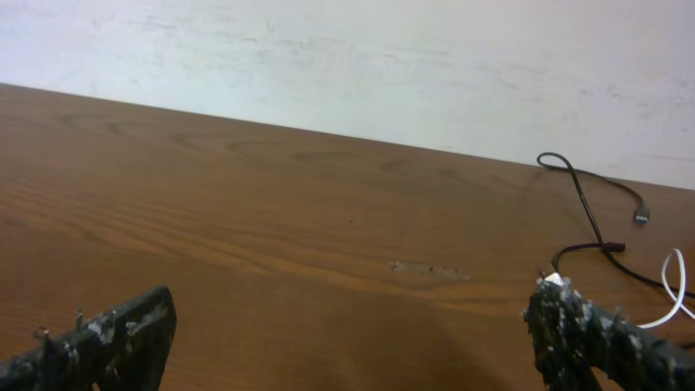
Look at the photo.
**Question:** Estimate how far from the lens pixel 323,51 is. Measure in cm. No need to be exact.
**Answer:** About 55 cm.

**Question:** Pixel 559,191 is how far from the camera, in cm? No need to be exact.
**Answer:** About 52 cm.

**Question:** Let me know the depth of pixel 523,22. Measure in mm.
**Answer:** About 493 mm.

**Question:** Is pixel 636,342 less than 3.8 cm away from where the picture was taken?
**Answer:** No.

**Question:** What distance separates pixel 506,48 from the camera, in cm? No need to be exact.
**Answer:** About 51 cm.

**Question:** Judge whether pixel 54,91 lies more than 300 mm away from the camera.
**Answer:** Yes.

